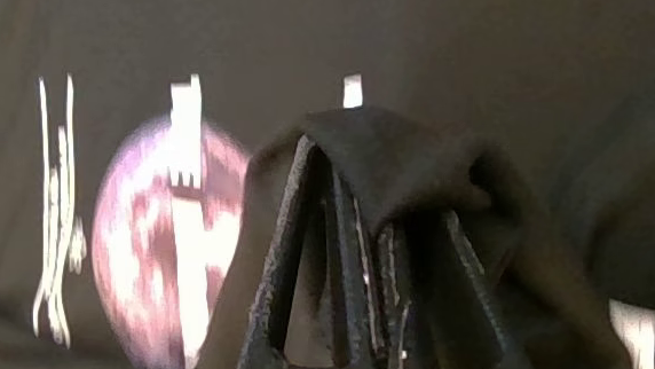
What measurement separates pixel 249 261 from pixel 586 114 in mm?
142

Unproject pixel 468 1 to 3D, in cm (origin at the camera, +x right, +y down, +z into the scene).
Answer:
(4.2, -5.5, 22.4)

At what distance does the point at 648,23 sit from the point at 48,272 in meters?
0.322

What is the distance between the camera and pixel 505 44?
21.6 centimetres

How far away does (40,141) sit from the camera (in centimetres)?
39.9

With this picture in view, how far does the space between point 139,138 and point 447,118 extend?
0.165m

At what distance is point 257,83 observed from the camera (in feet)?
0.942

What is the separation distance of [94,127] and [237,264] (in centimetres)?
12.2

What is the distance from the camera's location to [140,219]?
0.341 meters

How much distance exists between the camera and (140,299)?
0.343 metres

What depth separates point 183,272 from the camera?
1.054 feet

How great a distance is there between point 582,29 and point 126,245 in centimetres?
23.2

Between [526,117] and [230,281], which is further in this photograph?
[230,281]

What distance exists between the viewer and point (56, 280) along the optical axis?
1.272ft

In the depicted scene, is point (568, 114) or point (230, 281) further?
point (230, 281)

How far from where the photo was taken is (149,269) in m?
0.337

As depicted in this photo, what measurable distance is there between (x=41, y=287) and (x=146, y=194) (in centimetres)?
11.0

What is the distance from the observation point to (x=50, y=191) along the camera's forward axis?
1.295ft

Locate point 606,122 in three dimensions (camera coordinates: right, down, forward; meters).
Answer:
(0.073, -0.017, 0.199)

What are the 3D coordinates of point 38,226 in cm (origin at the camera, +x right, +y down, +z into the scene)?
(-16.2, 2.3, 40.5)
